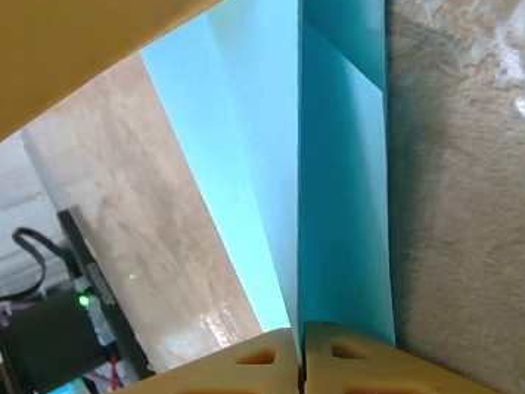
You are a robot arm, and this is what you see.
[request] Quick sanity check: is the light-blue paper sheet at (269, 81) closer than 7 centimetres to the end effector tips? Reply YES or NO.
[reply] YES
